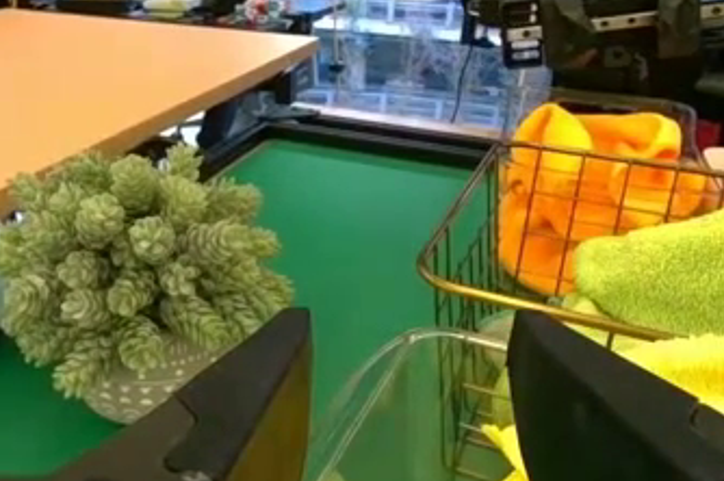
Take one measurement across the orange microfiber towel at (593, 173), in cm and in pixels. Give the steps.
Physical span ≈ 15.5 cm
Opposite edges: (499, 233), (675, 122)
Span in the image = √((675 - 499)² + (233 - 122)²) = 208 px
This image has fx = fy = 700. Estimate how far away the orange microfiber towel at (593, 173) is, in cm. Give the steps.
Depth = focal length · physical span / span in the image = 700 · 15.5 / 208 = 52.2 cm
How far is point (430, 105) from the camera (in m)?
3.525
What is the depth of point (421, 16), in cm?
339.5
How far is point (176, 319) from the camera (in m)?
0.327
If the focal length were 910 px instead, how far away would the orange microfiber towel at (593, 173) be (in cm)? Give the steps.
Depth = focal length · physical span / span in the image = 910 · 15.5 / 208 = 67.8 cm
